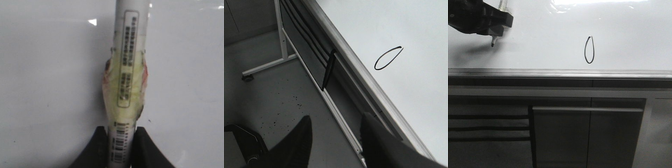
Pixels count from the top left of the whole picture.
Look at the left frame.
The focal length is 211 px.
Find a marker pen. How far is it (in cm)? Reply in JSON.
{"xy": [126, 74], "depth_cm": 8.7}
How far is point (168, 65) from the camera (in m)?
0.143
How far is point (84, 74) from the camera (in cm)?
13.2
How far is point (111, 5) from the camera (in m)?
0.127
